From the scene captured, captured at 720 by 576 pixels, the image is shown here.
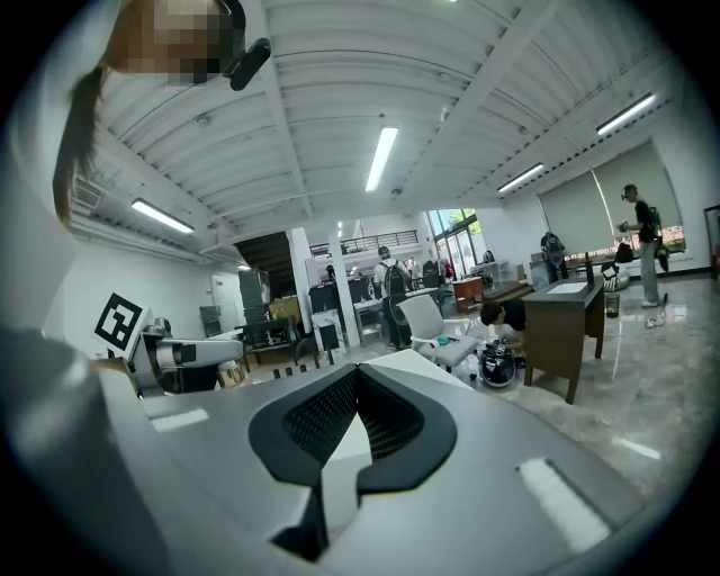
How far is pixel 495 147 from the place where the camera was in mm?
1877

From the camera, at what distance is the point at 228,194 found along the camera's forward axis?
6.683 ft

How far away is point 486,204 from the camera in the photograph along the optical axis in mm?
3907

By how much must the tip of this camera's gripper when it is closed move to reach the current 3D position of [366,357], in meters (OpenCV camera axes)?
(0.109, 1.097, 2.412)

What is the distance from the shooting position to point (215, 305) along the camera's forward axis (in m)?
3.916

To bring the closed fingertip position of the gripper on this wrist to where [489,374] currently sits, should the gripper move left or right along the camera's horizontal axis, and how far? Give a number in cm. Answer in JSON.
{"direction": "right", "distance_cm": 118.6}

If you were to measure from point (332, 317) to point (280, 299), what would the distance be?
1.334m

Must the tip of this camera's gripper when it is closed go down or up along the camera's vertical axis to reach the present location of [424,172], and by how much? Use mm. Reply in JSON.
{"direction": "up", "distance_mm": 1807}

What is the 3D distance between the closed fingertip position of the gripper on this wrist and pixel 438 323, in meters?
1.718

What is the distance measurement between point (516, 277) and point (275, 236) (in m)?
6.587

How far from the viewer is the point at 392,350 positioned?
2.589m

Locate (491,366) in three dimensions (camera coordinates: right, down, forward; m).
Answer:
(1.231, 0.778, 1.269)

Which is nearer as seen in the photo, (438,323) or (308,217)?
(438,323)

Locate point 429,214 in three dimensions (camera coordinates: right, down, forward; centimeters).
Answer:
(232.0, -230.5, 522.6)

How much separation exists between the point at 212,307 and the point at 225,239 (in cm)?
194.7

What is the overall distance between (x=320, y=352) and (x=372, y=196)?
123.26 inches

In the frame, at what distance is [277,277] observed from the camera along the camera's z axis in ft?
14.240

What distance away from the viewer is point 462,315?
3387 mm

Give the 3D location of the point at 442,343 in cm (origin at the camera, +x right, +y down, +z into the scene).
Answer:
(72.4, 52.7, 135.3)

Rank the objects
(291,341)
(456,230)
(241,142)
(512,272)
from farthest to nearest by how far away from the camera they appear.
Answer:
(456,230)
(512,272)
(291,341)
(241,142)

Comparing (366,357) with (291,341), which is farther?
(291,341)

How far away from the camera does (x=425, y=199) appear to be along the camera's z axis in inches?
143.48

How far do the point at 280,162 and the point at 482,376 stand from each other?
3.260m

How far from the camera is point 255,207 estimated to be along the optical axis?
2.645 metres

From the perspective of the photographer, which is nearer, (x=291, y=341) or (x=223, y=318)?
(x=291, y=341)

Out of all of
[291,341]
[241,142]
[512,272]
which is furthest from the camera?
[512,272]

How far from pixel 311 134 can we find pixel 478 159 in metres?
2.768
